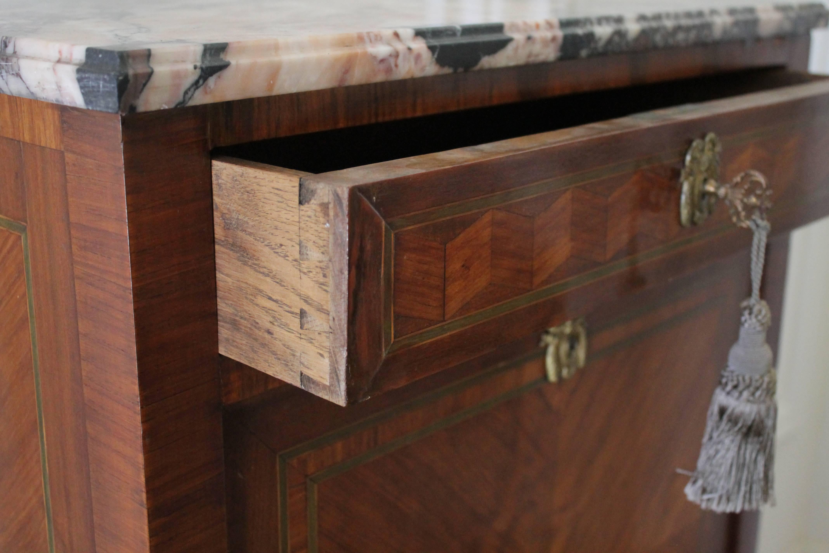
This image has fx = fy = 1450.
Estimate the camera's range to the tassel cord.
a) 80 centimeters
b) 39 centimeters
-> a)
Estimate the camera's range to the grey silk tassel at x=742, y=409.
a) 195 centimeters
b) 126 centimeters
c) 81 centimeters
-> c)
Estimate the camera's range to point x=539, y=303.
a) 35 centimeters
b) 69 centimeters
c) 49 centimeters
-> b)
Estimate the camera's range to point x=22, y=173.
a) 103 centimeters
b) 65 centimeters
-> b)
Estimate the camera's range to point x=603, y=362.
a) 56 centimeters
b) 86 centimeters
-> b)
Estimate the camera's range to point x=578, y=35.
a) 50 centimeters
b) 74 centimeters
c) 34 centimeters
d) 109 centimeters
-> b)
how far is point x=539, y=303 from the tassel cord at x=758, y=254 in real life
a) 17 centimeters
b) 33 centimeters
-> a)
